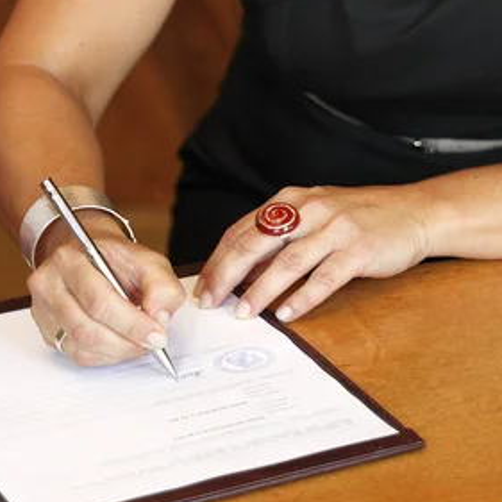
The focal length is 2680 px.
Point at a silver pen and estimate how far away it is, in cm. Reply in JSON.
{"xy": [95, 256], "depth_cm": 148.7}
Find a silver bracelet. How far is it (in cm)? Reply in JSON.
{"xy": [52, 215], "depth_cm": 158.9}
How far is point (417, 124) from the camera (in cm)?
189.2
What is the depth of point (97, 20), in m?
1.791
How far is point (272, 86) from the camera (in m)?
1.937
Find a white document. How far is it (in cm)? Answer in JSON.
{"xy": [127, 408], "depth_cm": 140.9}
